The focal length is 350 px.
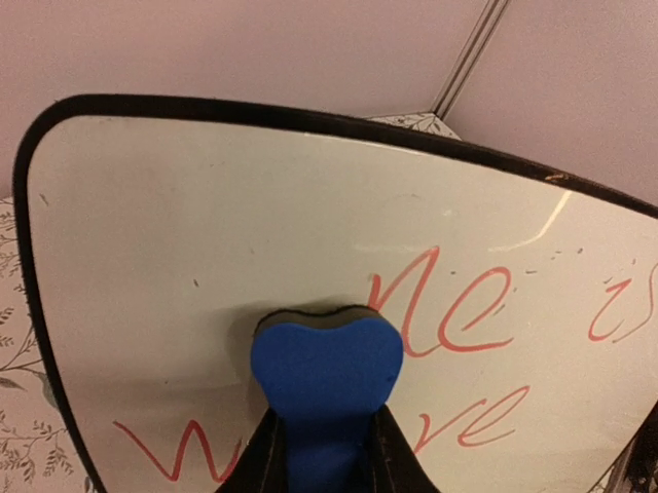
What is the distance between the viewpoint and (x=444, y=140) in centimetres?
8.8

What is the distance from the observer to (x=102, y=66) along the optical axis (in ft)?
0.950

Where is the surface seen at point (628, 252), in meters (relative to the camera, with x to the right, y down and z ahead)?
(0.133, 0.005, 0.114)

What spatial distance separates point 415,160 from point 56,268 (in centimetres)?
10.4

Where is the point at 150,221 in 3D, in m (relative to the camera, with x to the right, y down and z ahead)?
(-0.044, -0.005, 0.080)

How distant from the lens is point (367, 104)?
60.5 centimetres

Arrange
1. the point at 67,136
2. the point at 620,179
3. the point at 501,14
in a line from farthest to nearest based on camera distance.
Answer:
the point at 501,14
the point at 620,179
the point at 67,136

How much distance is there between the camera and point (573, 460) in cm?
17.2

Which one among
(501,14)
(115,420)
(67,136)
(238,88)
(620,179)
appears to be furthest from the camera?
(501,14)

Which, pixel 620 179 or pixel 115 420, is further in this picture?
pixel 620 179

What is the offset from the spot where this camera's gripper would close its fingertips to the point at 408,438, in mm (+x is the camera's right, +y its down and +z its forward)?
(33, 28, 32)

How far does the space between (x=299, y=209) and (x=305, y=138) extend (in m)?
0.018

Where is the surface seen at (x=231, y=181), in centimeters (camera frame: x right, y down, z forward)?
(-2.3, -1.5, 8.1)

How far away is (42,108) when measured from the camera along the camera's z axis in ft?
0.905

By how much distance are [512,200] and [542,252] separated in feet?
0.083

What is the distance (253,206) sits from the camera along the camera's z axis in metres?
0.084

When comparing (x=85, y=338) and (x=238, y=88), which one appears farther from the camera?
(x=238, y=88)

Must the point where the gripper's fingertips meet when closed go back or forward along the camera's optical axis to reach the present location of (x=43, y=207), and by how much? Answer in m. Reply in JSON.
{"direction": "back", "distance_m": 0.020}

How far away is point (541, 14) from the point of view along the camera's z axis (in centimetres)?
48.9

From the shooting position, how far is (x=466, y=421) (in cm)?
12.8

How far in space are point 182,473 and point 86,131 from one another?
12.7cm

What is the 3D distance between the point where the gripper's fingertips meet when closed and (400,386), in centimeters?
3.3

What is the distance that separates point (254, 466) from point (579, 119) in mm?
716

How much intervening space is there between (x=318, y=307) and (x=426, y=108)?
740 mm

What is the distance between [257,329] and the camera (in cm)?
8.9

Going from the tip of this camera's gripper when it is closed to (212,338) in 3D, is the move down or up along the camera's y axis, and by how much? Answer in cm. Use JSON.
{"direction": "up", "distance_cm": 2.4}
